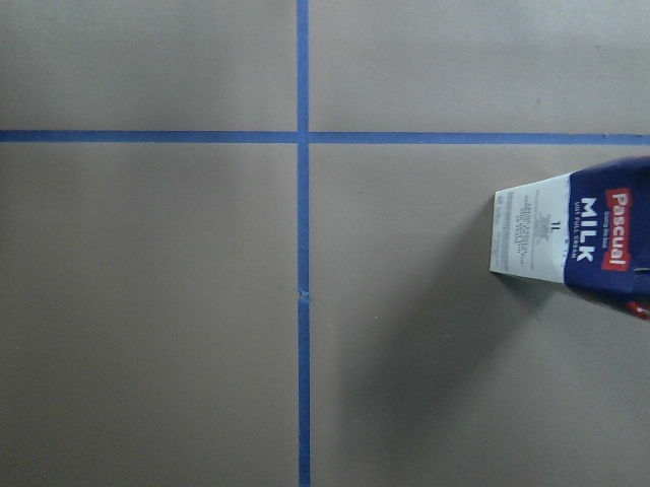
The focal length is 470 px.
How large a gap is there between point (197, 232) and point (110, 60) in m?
0.159

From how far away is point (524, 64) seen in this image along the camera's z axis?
40.9cm

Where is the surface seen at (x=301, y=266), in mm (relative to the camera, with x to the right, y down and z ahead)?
(-21, 17, 403)

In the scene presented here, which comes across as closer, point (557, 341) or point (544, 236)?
point (544, 236)

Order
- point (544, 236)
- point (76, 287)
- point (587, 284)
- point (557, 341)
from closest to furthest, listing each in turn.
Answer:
point (587, 284)
point (544, 236)
point (76, 287)
point (557, 341)

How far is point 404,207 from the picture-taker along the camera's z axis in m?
0.407

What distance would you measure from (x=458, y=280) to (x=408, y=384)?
100 millimetres

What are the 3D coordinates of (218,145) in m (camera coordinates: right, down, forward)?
(-0.089, -0.084, 0.396)

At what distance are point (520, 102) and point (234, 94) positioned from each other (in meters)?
0.246

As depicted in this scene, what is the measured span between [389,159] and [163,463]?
1.059 feet

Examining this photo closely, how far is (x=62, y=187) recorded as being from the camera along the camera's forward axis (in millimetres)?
389

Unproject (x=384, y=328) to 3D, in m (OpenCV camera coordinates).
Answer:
(0.051, 0.071, 0.409)

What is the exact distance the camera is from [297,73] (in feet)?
1.305

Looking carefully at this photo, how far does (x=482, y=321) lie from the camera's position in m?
0.414

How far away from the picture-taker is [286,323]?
0.404 m

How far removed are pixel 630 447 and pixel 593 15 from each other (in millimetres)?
388

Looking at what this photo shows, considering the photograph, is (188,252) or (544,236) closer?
(544,236)

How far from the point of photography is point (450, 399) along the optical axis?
414 millimetres

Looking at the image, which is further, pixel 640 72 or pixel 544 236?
pixel 640 72

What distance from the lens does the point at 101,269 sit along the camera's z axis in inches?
15.48

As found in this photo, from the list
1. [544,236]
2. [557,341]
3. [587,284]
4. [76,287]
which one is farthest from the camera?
[557,341]

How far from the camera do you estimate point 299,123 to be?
399 mm

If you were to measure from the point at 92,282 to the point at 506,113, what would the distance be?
38.0 centimetres
